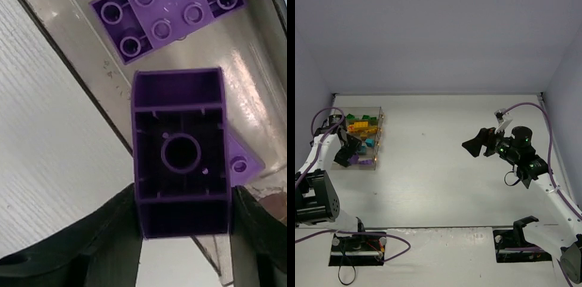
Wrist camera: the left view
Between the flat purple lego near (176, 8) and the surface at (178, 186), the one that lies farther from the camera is the flat purple lego near (176, 8).
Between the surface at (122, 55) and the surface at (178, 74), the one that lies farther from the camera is the surface at (122, 55).
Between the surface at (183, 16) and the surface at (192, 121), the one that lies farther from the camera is the surface at (183, 16).
